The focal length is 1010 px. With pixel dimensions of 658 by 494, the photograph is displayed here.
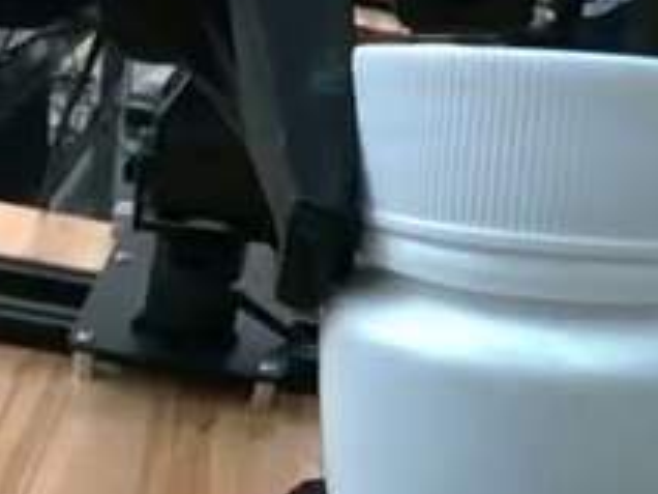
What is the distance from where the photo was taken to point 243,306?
25.01 inches

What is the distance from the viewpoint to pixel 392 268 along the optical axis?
77mm

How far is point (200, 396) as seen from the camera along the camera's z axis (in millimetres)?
615

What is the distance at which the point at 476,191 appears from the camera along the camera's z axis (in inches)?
2.81

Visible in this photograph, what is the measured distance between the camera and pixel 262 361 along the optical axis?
0.62 meters

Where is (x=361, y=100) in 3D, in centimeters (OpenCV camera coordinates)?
(0.3, -1.1, 7.9)

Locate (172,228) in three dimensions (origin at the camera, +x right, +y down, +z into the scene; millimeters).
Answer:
(-88, -9, 593)

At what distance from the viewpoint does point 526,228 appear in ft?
0.23

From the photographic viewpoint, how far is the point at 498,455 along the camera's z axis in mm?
71

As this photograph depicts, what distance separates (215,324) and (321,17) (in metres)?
0.54

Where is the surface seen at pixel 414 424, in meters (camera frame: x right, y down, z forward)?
(0.006, 0.013, 0.074)

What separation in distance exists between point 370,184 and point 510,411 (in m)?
0.02

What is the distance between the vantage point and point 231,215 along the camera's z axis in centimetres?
57.4

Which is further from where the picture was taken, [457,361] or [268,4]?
[268,4]

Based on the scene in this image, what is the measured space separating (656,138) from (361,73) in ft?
0.07

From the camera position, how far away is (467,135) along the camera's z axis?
0.234 ft

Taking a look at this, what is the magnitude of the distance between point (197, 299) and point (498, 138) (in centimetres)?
55.4

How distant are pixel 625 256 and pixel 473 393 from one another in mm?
14
